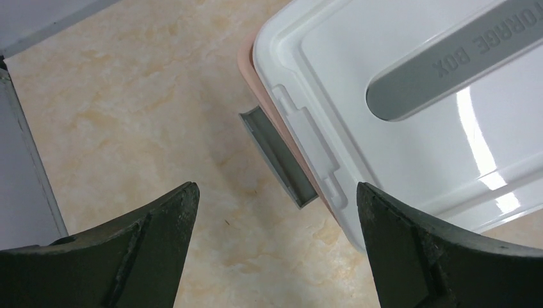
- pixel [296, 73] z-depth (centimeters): 23.2
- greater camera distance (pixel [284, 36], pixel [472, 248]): pixel [284, 36]
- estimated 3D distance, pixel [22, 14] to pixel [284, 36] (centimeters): 44.3
